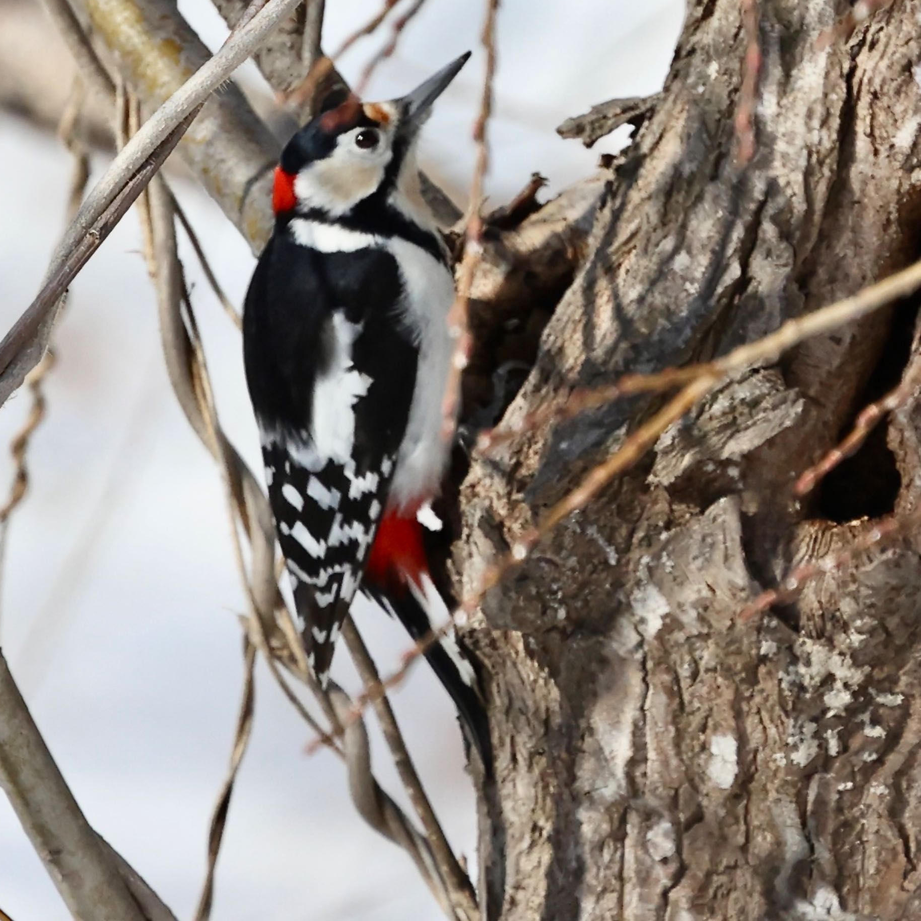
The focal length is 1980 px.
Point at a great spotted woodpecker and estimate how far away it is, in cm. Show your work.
Position in the image: (356, 378)
Endpoints: (346, 100), (485, 758)
Span in the image = √((485 − 346)² + (758 − 100)²) = 673 px
Real span ≈ 21.0 cm
Depth = focal length × real span ÷ span in the image = 1980 × 21.0 ÷ 673 = 61.8 cm
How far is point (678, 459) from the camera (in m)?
0.482
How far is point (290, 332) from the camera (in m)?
0.621
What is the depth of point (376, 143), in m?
0.645
